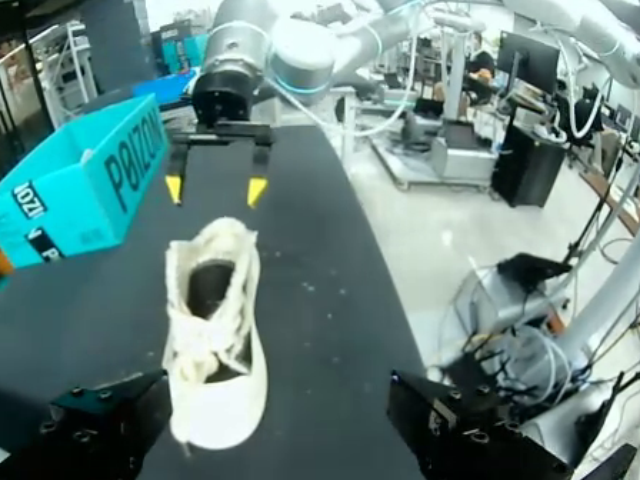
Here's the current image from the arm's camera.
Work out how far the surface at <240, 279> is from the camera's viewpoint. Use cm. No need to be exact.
25 cm.
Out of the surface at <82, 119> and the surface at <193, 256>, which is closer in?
The surface at <193, 256>.
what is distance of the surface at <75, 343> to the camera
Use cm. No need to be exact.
27 cm.
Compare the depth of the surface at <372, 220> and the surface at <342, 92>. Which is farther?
The surface at <372, 220>.
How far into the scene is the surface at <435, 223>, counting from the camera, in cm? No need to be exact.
167 cm.
